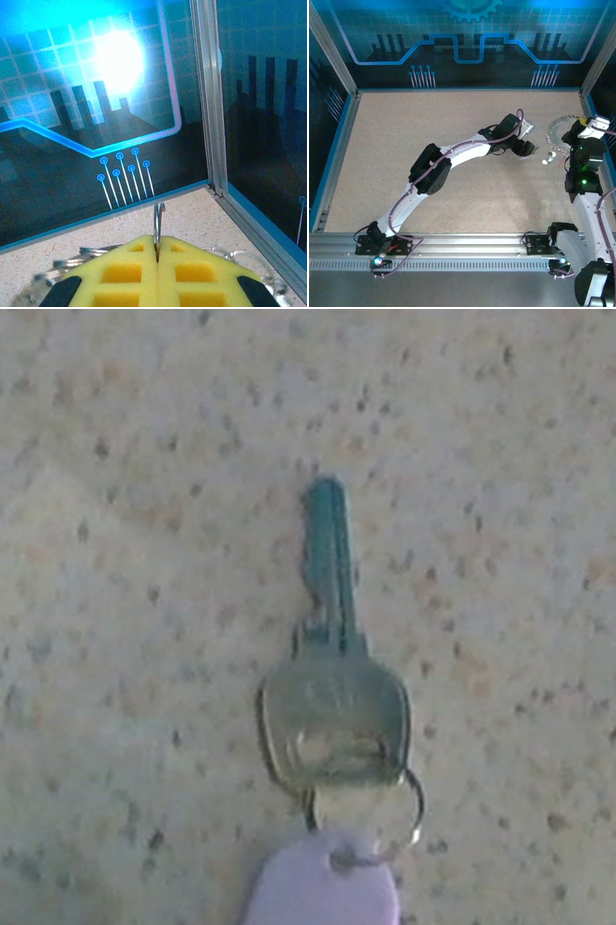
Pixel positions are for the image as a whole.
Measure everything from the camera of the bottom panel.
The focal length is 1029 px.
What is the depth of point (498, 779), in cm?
16.7
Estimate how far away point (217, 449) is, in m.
0.178
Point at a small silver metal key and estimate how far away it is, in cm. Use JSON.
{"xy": [327, 673], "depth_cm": 16.5}
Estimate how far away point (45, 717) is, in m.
0.153
